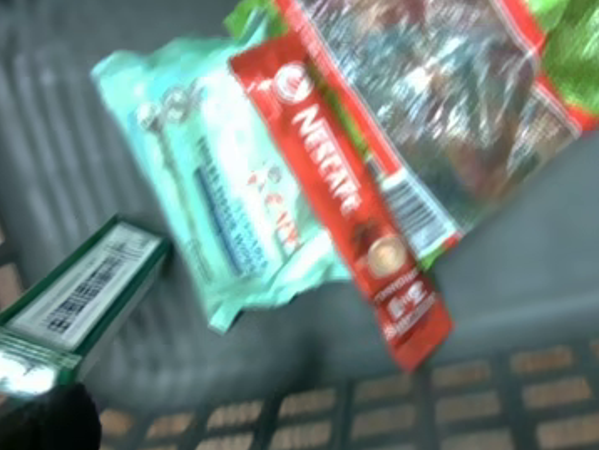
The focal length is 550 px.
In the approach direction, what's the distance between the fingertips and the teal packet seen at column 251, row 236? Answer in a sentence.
The approach depth from the fingertips to the teal packet seen at column 251, row 236 is about 13.3 cm.
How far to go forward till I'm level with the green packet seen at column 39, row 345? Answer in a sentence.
The approach depth from the fingertips to the green packet seen at column 39, row 345 is about 7.1 cm.
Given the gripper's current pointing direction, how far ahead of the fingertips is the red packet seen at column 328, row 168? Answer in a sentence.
The along-axis distance from the fingertips to the red packet seen at column 328, row 168 works out to 14.0 cm.
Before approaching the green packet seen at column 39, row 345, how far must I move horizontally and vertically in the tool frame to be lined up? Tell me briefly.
It's 10.9 cm left and 4.4 cm down.
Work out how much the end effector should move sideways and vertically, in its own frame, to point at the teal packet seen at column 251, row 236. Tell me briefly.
You'd move 5.0 cm left and 3.6 cm down.
